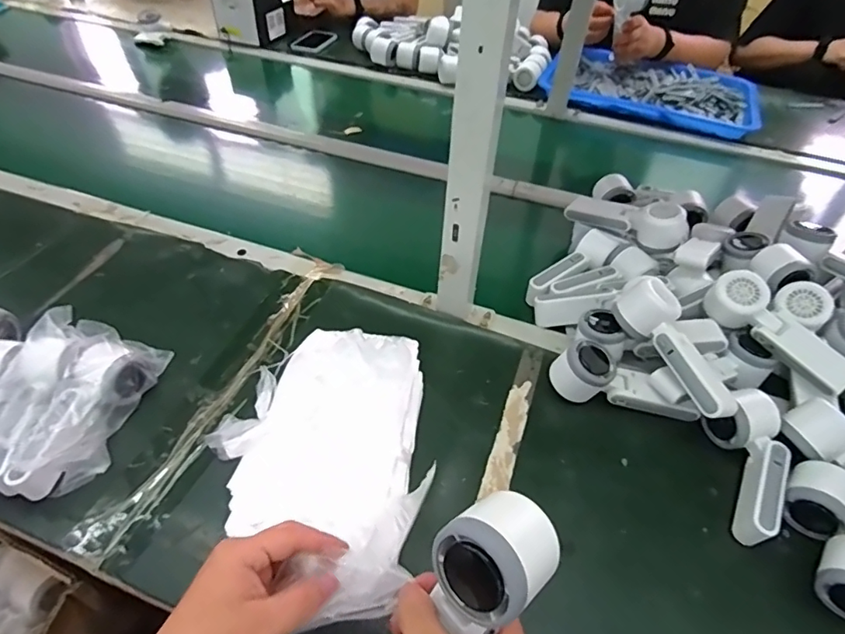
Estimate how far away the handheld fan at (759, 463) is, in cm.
52.1
